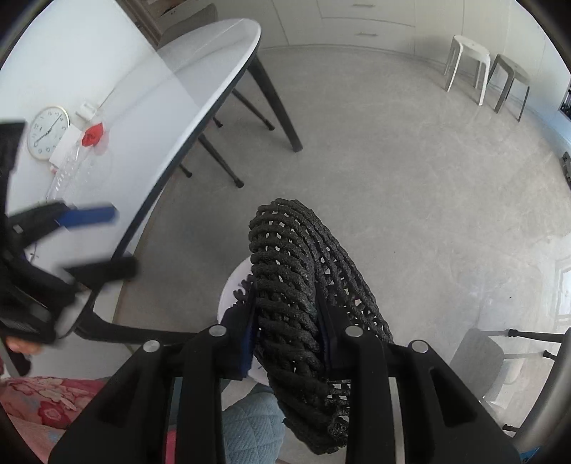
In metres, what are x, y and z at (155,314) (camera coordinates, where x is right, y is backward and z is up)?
(-0.736, -1.035, -0.453)

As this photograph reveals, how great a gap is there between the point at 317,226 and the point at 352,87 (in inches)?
58.36

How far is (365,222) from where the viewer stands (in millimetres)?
878

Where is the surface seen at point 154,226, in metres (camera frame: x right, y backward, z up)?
(-0.831, -1.230, 0.049)

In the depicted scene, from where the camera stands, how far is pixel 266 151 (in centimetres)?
115.0

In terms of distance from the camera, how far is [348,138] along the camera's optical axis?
40.84 inches

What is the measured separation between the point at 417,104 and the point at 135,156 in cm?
144.9

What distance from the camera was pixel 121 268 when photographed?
99 mm

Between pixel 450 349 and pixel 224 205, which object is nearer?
pixel 450 349

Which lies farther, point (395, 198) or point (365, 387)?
point (395, 198)

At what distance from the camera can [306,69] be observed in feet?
4.457

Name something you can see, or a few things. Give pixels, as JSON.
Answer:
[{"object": "white card", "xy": [66, 145]}, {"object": "round clock", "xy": [48, 132]}, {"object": "red crumpled scrap", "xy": [94, 135]}]

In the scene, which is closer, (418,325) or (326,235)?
(326,235)

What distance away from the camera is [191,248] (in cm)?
108.7

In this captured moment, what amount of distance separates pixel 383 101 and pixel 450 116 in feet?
1.486

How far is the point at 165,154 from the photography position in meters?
0.223

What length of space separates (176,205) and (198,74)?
106.7 centimetres

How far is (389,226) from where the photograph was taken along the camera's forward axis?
843mm
